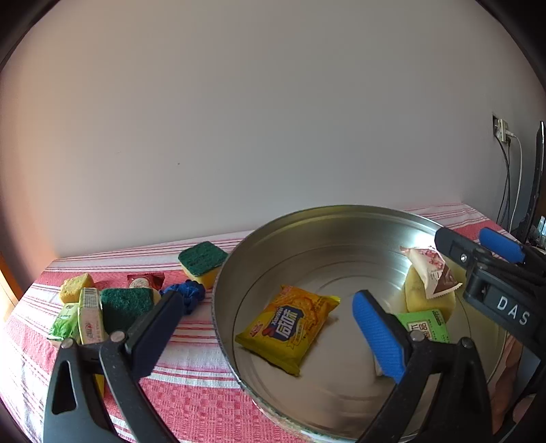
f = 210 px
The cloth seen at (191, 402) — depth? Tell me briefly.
Around 4.7 inches.

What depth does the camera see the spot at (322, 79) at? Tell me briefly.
10.3 inches, roughly.

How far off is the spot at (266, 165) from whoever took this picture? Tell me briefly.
It's roughly 12.9 inches from the lens.

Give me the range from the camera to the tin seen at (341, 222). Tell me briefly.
10.5 inches, roughly.

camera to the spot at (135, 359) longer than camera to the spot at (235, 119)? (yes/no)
No

